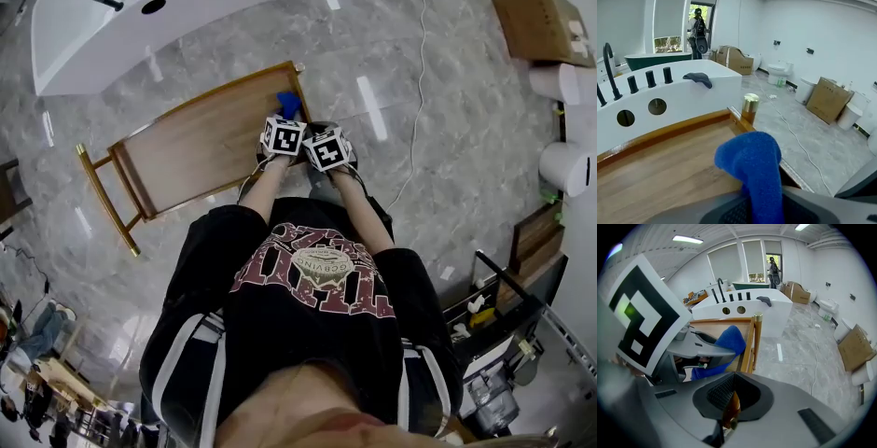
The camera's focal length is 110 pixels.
**From where the camera stands, is the spot at pixel (829, 104) or the blue fuzzy cloth near (753, 164) closer?**
the blue fuzzy cloth near (753, 164)

**what's the gap in depth from the spot at pixel (796, 177) to the spot at pixel (709, 115)
Round it.**
9 cm

**Which of the spot at pixel (700, 93) and the spot at pixel (838, 76) is at the front, depth-wise?**
the spot at pixel (700, 93)

**What's the distance to the spot at pixel (712, 49) from the camera position? Round it.**
325 cm

**What's the z-distance of the spot at pixel (709, 55) from the camera? Round it.**
333 cm

